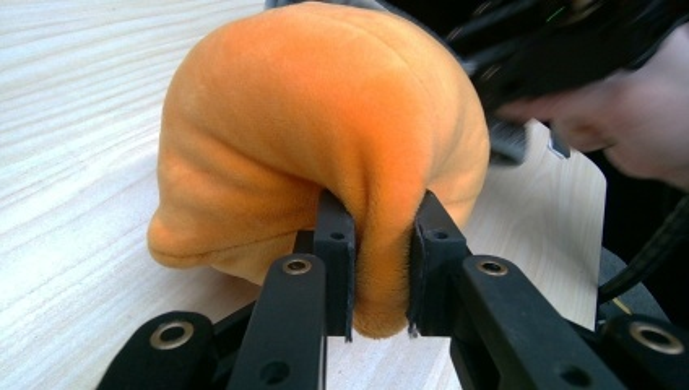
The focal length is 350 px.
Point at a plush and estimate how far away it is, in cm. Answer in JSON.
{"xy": [322, 99], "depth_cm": 7.7}
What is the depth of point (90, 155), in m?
0.170
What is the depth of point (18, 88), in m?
0.177
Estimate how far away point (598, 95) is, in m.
0.180
